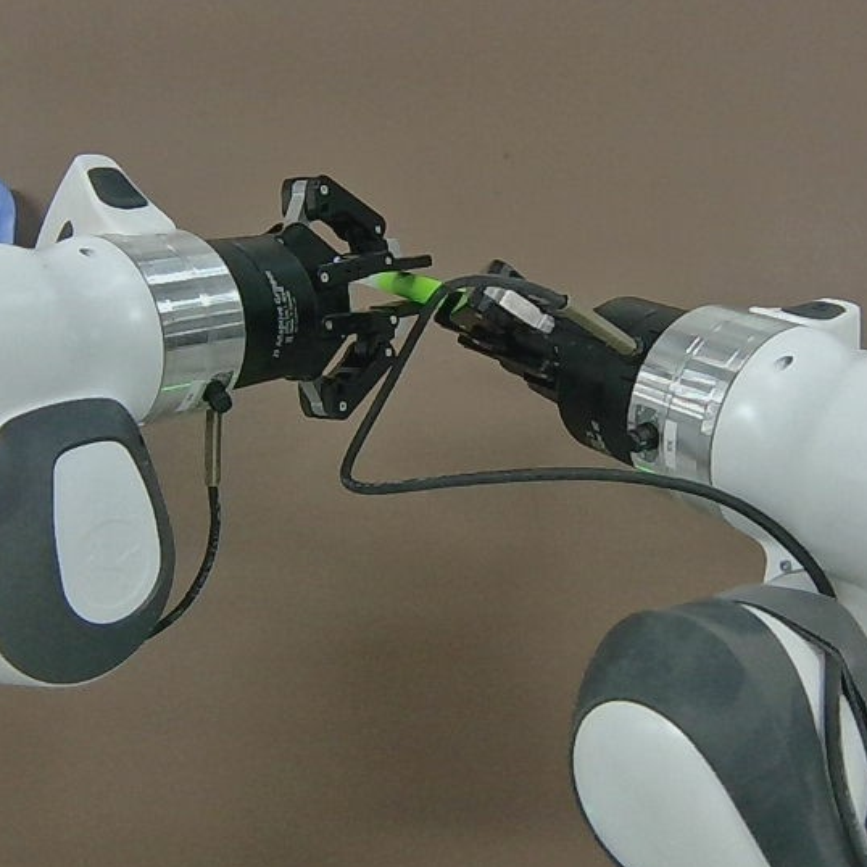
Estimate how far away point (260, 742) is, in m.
0.84
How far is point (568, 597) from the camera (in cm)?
85.5
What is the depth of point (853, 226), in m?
0.90
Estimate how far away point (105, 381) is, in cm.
45.2
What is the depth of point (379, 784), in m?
0.83
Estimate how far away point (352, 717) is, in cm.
84.3
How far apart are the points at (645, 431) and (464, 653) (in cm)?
45.5
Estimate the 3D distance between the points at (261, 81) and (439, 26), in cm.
15.5
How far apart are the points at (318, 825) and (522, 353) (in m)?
0.47
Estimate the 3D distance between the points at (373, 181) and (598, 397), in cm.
47.0
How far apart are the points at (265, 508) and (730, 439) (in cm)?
52.2
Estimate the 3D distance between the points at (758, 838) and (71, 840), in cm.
66.7
